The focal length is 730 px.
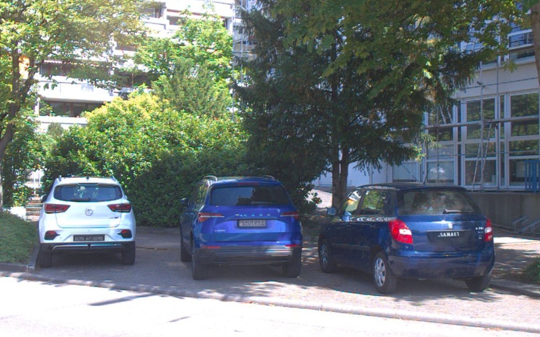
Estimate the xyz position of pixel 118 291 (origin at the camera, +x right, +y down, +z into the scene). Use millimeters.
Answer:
(-2222, 1714, 10619)

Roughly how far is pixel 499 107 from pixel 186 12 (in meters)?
32.4

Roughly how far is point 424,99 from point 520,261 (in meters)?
4.49

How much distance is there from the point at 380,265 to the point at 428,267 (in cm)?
71

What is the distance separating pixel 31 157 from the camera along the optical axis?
81.5 ft

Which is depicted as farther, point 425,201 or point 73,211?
point 73,211

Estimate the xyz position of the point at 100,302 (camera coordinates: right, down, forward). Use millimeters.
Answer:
(-2232, 1678, 9524)

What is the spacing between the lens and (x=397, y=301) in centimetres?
951

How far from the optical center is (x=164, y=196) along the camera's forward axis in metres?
20.1

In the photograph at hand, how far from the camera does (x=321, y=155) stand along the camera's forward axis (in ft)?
56.4

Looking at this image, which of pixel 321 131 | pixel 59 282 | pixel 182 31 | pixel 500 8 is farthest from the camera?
pixel 182 31

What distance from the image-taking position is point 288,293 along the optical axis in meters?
10.2

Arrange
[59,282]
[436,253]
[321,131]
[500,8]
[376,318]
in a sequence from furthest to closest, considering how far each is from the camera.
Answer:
1. [321,131]
2. [500,8]
3. [59,282]
4. [436,253]
5. [376,318]

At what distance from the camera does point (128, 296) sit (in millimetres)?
10075

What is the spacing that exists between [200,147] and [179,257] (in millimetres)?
8267

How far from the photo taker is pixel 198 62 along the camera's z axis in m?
52.3

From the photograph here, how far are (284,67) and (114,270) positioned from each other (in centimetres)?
586

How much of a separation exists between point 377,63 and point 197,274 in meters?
5.35

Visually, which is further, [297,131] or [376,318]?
[297,131]

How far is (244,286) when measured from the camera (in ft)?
35.5

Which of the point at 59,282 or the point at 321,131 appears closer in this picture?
the point at 59,282

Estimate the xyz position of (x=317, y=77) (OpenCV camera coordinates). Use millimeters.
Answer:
(1019, -1866, 15766)

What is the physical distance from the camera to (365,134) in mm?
16347
